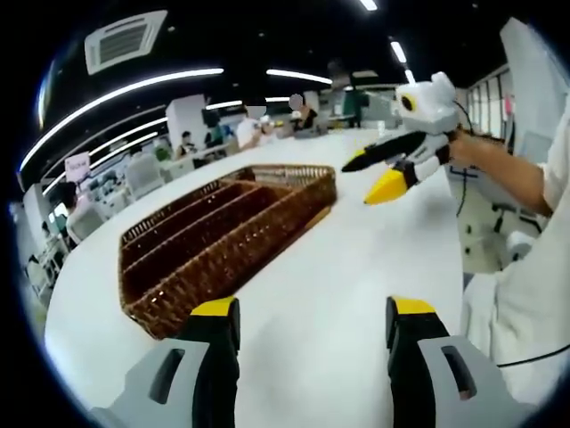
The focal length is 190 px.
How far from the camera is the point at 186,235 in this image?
0.683ft

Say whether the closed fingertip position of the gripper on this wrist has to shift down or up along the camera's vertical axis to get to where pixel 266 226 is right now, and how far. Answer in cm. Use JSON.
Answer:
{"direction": "up", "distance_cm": 4.3}

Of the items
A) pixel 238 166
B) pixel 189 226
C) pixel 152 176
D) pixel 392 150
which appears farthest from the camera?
pixel 152 176

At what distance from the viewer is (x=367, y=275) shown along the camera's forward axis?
0.564 feet

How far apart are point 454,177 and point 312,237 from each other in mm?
3000

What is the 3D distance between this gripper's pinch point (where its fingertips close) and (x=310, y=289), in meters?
0.049

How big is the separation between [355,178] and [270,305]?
1.090 feet

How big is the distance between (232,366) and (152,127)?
4988 millimetres

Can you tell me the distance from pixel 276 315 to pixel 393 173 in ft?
0.613

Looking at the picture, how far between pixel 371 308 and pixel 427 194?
26.2cm

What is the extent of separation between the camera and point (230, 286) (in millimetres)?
177

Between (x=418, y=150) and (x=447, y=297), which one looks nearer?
(x=447, y=297)

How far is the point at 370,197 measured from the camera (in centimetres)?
19.6

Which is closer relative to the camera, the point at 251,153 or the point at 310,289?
the point at 310,289

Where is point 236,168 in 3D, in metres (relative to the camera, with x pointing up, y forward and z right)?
(0.204, 0.710, -0.268)

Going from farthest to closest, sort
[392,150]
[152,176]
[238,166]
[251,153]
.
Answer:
[152,176] > [251,153] > [238,166] > [392,150]

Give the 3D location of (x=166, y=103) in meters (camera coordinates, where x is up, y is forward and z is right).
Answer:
(2.562, 2.754, -3.033)

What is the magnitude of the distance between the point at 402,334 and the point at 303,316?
0.094m

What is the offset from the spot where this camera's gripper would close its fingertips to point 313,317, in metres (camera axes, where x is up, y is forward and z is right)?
(-0.031, 0.017, 0.012)

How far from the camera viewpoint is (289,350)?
117mm

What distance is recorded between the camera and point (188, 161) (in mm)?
2179

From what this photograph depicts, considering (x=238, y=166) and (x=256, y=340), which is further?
(x=238, y=166)

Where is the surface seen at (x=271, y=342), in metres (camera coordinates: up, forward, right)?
(-0.097, 0.124, -0.025)

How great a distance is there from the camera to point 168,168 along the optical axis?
6.315 feet

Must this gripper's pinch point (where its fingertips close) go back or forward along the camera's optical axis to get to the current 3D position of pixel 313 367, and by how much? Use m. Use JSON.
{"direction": "back", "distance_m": 0.022}

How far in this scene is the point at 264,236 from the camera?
208mm

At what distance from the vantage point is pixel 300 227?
25.4 centimetres
